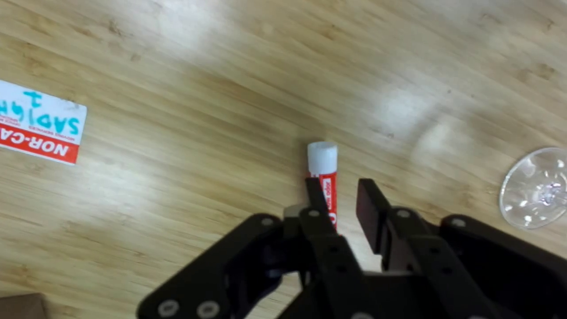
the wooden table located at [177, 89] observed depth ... 7.5 in
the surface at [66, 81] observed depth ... 7.1 in
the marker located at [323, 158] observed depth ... 7.9 in
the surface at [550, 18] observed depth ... 8.2 in
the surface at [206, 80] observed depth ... 7.5 in
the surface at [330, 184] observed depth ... 8.2 in
